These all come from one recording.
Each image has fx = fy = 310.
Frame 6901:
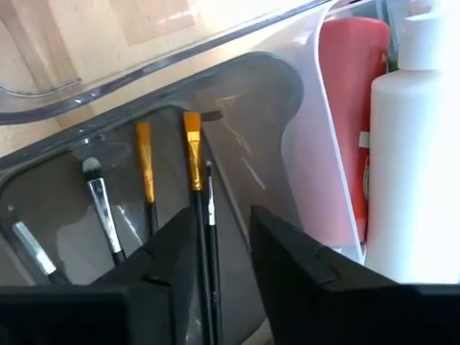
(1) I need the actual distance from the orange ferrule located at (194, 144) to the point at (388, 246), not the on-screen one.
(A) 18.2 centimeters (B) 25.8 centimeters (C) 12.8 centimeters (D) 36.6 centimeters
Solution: (C) 12.8 centimeters
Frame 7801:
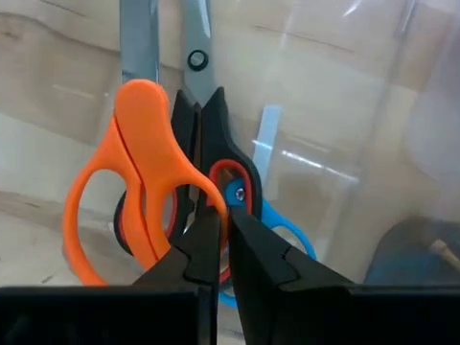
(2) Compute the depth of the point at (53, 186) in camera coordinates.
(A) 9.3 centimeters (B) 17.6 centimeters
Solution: (B) 17.6 centimeters
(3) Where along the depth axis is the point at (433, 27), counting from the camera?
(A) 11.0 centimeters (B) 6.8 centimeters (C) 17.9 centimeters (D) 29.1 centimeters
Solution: (C) 17.9 centimeters
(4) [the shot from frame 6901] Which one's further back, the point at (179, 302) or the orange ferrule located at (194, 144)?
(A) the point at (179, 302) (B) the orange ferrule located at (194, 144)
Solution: (B) the orange ferrule located at (194, 144)
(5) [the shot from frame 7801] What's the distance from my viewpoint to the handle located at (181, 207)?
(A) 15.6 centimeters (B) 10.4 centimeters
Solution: (A) 15.6 centimeters
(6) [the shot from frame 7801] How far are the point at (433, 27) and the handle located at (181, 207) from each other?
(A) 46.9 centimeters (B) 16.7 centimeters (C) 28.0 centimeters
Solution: (B) 16.7 centimeters
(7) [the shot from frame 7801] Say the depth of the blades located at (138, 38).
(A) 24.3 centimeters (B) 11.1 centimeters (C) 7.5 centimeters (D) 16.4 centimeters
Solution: (D) 16.4 centimeters
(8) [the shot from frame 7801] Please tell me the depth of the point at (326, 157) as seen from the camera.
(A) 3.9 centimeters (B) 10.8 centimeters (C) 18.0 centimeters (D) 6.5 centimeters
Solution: (C) 18.0 centimeters
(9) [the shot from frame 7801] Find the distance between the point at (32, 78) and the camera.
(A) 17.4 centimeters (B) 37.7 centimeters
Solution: (A) 17.4 centimeters
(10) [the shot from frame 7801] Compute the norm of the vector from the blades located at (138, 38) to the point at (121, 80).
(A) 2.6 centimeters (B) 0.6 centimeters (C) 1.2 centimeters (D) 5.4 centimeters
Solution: (A) 2.6 centimeters
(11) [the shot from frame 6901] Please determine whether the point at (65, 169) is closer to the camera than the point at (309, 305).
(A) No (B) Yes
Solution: (A) No
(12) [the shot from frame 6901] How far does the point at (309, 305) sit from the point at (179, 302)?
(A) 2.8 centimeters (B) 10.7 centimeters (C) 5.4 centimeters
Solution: (A) 2.8 centimeters
